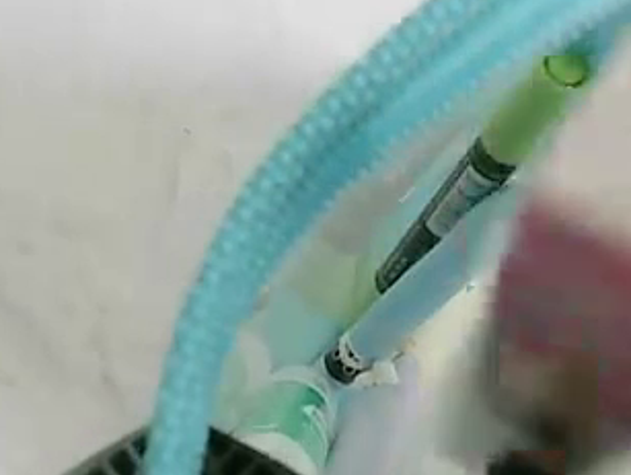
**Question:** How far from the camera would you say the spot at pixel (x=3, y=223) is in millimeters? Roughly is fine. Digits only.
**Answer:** 288

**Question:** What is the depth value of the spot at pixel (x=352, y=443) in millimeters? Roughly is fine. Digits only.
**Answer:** 286

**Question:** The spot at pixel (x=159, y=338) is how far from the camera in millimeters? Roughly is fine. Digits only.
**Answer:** 285

